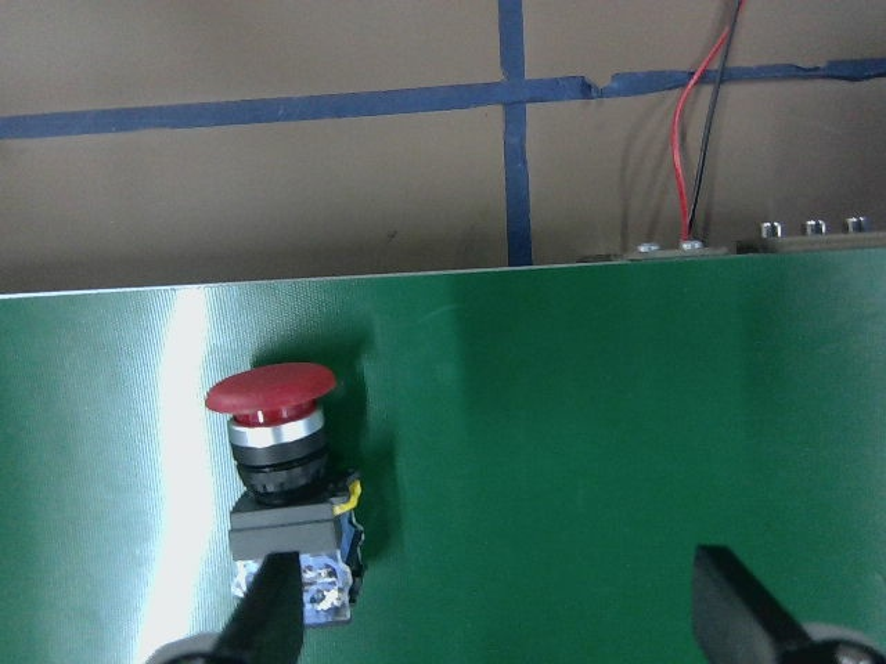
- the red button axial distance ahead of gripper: 4.1 cm
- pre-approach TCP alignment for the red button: Left: 6.6 cm and up: 3.4 cm
